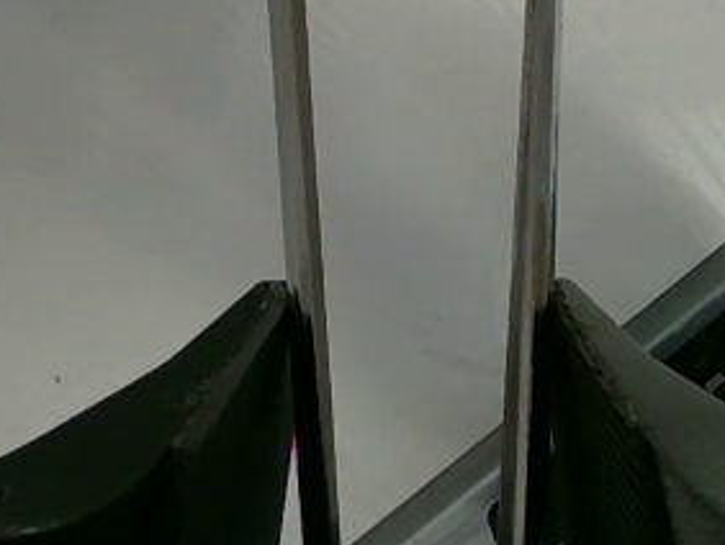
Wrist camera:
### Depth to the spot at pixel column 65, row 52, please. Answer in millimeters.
Roughly 258 mm.

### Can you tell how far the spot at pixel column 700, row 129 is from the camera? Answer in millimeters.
Close to 302 mm.

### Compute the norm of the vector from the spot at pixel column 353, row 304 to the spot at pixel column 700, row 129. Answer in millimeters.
120 mm

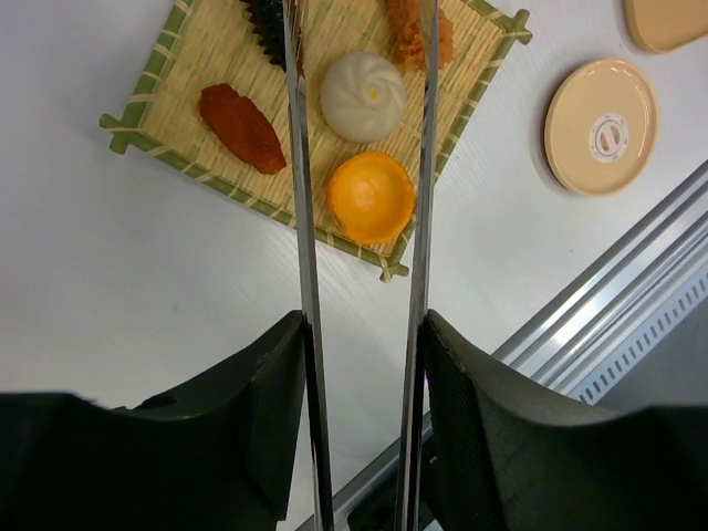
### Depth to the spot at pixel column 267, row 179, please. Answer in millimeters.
Roughly 303 mm.

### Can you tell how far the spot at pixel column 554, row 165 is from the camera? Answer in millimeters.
Close to 364 mm.

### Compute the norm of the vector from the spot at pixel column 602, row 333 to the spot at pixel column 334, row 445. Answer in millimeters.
295 mm

